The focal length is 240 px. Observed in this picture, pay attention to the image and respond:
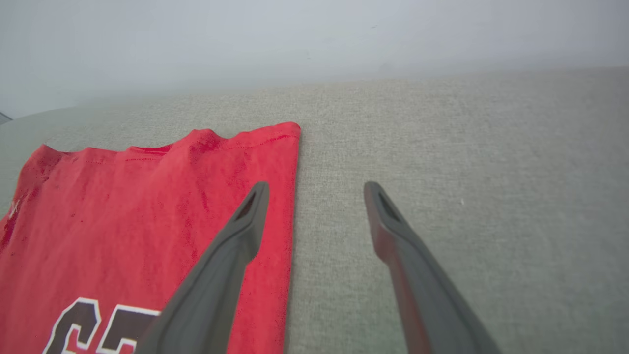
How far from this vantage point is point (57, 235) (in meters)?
0.205

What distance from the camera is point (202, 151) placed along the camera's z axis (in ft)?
0.710

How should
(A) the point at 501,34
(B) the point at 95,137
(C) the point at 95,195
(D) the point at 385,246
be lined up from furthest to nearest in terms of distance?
(A) the point at 501,34, (B) the point at 95,137, (C) the point at 95,195, (D) the point at 385,246

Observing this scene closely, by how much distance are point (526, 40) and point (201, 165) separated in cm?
45.2

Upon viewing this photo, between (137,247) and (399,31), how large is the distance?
40.1 cm

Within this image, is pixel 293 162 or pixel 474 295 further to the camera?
pixel 293 162

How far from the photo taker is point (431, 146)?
0.619ft

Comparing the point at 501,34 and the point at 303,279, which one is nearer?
the point at 303,279

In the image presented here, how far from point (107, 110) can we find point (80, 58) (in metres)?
0.247

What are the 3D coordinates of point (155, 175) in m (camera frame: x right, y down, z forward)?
(-0.146, 0.001, 0.219)

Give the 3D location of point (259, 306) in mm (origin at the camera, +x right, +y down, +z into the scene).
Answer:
(-33, 81, 145)

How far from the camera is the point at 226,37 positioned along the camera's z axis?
376mm

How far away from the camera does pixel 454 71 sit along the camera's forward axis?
1.238 ft

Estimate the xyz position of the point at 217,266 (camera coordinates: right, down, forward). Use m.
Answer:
(-0.028, 0.027, 0.069)

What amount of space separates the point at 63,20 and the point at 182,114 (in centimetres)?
34.5

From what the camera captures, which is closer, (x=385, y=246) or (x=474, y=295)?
(x=385, y=246)

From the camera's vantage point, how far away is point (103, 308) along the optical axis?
0.161 m

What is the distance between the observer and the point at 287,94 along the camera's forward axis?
260mm

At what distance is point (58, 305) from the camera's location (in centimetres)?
16.9

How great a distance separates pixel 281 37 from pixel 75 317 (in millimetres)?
395

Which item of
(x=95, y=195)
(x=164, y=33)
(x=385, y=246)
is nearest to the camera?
(x=385, y=246)

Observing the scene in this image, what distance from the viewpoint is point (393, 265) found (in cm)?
7.6

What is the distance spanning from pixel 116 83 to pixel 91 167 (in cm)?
34.0
